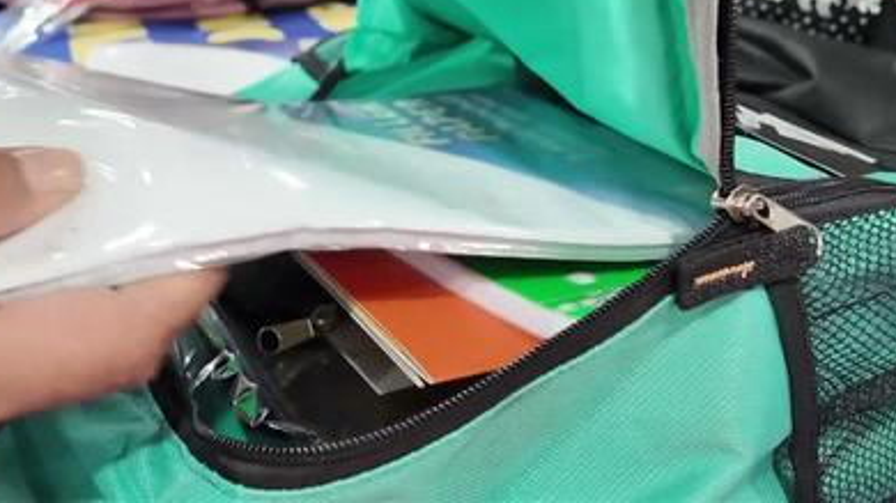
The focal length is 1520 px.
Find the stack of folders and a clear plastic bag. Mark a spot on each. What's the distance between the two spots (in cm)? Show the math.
Stack of folders: pixel (465, 306), depth ≈ 53.4 cm
Clear plastic bag: pixel (297, 178), depth ≈ 53.7 cm
Difference in the image plane ≈ 7.4 cm
Depth difference = 53.7 - 53.4 = 0.3 cm
Total distance = sqrt(difference in the image plane^2 + depth difference^2) = sqrt(7.4^2 + 0.3^2) = 7.4 cm
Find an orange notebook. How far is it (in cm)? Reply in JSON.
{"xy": [419, 318], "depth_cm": 52.8}
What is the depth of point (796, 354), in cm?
52.1
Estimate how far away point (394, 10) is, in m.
0.770
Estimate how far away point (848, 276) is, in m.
0.533
